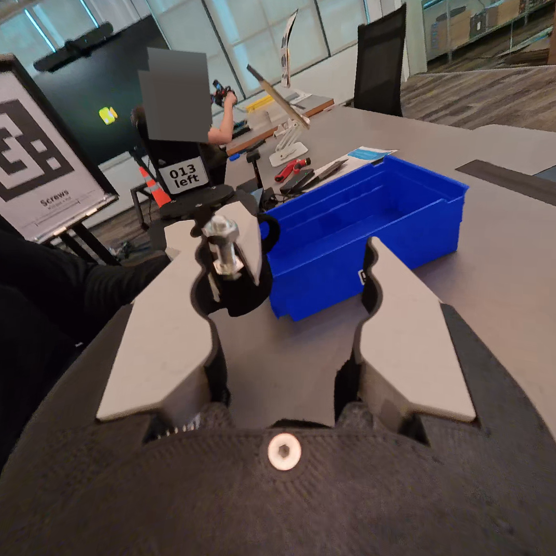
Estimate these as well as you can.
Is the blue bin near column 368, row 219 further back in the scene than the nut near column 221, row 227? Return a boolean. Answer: True
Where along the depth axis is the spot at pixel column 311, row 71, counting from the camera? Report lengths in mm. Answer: 4204
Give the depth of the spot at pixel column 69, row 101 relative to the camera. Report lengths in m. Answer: 3.035
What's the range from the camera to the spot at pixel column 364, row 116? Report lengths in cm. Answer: 117.3
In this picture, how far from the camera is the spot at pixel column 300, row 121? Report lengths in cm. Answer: 103.2
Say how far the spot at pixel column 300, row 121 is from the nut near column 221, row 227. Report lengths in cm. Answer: 106.9
